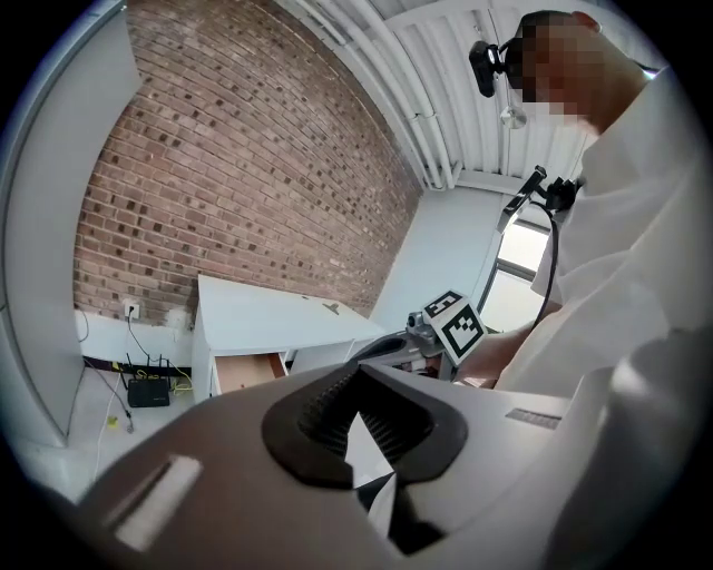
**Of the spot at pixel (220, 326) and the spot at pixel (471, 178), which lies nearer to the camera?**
the spot at pixel (220, 326)

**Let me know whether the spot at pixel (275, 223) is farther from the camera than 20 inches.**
yes

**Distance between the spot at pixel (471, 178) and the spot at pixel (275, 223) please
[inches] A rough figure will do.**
about 93 inches

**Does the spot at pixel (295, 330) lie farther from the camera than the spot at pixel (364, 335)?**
no

